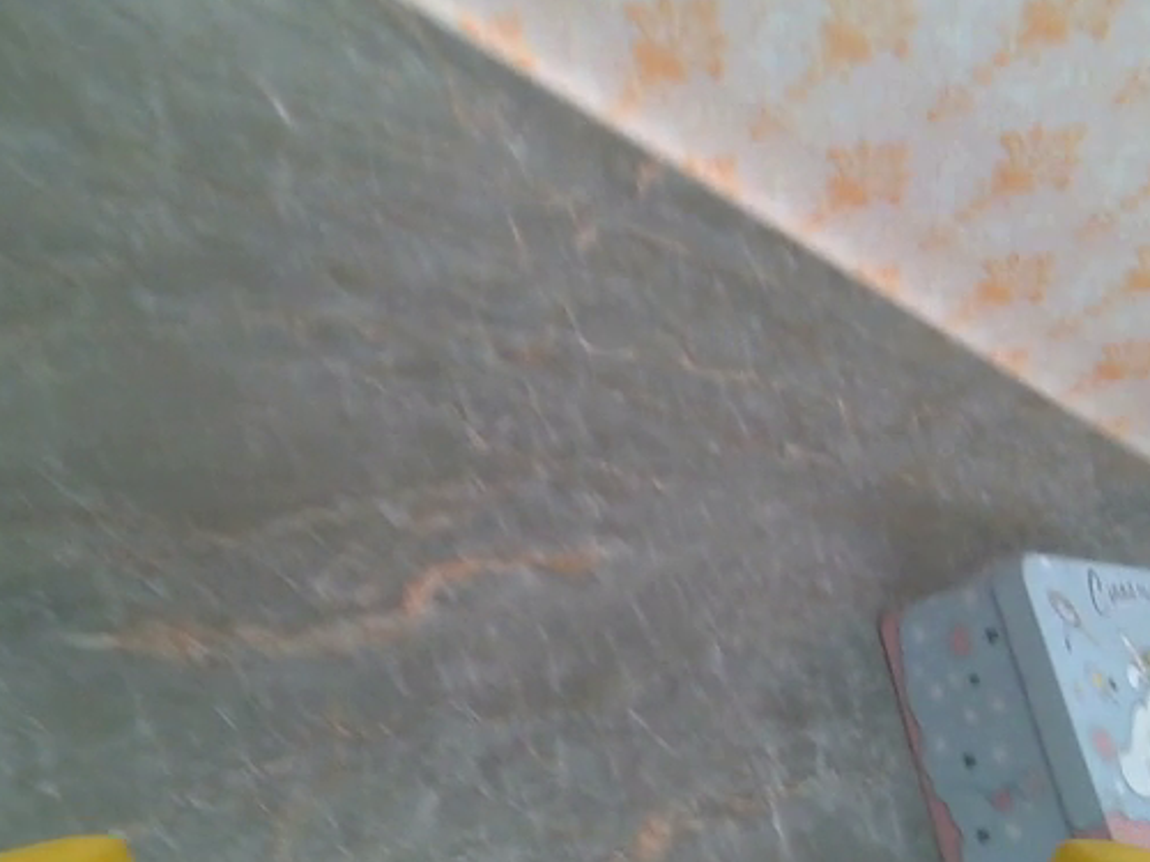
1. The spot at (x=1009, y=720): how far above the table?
5.0 cm.
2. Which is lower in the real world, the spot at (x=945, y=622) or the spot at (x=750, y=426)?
The spot at (x=750, y=426).
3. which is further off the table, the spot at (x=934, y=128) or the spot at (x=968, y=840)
The spot at (x=934, y=128).
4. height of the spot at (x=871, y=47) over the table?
9.0 cm.
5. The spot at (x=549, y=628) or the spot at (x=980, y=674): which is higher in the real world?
The spot at (x=980, y=674).
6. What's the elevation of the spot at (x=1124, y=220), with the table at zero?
10.4 cm.
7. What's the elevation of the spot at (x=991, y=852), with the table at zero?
2.4 cm.
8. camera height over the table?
24.7 cm.
